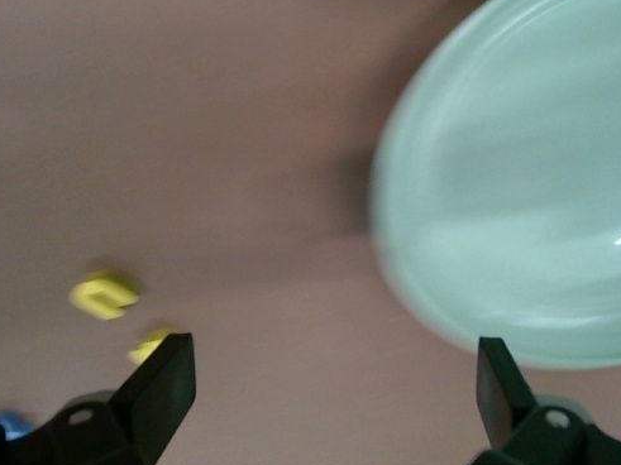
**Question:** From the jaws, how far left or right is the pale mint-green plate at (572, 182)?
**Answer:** 9.7 cm right

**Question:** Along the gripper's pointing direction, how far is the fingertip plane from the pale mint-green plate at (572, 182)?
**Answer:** Approx. 5.1 cm

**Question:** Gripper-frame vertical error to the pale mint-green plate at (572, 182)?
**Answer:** 4.9 cm up

